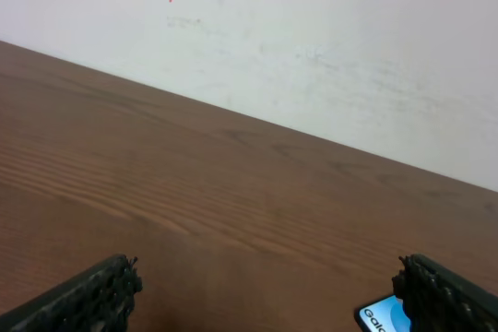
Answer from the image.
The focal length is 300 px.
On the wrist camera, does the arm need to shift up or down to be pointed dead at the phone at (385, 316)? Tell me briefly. Go down.
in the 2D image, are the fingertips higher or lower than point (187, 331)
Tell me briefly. The fingertips are higher in the 2D image.
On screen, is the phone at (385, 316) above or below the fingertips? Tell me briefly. The phone at (385, 316) appears below the fingertips in the picture.
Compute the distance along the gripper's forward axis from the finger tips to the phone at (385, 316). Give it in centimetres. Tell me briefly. 12.6 centimeters forward.
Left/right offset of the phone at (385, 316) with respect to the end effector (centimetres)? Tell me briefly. 11.7 centimeters to the right, more or less.
